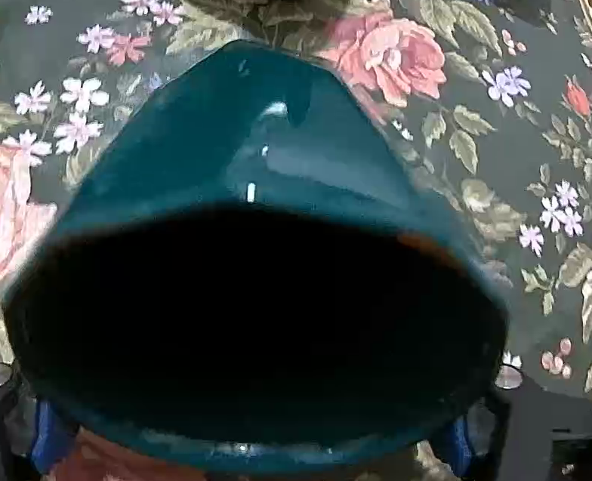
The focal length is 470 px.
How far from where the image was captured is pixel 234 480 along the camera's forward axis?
0.377 feet

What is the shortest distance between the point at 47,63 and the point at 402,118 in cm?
13.1

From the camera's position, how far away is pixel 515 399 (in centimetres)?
8.0

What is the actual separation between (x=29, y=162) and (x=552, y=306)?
0.616 feet

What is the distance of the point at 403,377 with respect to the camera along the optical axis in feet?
0.307

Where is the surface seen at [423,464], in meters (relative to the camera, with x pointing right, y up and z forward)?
(0.040, -0.070, 0.128)

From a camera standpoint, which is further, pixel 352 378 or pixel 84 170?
pixel 84 170

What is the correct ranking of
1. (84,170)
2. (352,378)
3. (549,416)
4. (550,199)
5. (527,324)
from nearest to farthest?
(549,416) < (352,378) < (84,170) < (527,324) < (550,199)

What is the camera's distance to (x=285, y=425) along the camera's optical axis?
0.311 feet

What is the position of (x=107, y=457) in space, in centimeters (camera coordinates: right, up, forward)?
(-4.8, -6.1, 10.8)

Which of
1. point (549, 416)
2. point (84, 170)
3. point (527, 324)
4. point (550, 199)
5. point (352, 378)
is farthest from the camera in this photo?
point (550, 199)

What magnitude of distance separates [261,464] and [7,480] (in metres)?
0.051

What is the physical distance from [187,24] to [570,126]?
17.8 cm

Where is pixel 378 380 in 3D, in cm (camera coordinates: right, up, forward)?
(1.8, -3.1, 9.8)

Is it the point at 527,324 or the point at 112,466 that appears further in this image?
the point at 527,324

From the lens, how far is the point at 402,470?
0.126 metres

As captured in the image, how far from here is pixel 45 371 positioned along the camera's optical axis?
0.076m

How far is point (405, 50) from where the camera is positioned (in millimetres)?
176

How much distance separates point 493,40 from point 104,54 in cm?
17.4

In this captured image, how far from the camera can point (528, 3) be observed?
8.44 inches

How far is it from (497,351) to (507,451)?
1.8cm

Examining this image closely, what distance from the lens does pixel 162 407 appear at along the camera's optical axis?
0.092 metres

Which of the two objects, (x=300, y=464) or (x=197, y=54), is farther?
(x=197, y=54)
